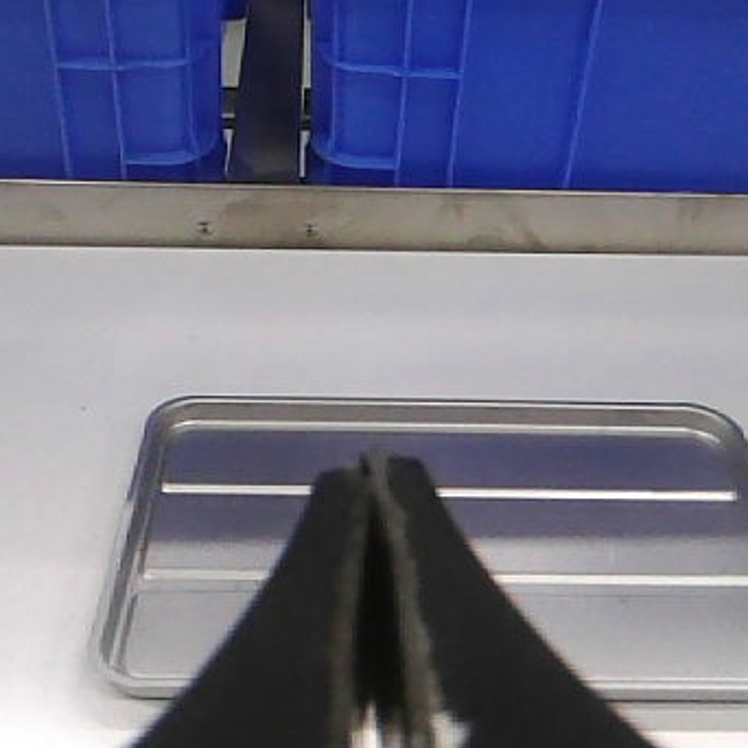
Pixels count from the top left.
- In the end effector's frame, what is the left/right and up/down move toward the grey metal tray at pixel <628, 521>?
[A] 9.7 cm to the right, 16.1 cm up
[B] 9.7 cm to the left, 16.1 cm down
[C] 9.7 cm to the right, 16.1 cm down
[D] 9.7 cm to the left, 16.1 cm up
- C
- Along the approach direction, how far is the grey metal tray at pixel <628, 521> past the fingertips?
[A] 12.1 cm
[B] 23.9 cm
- B
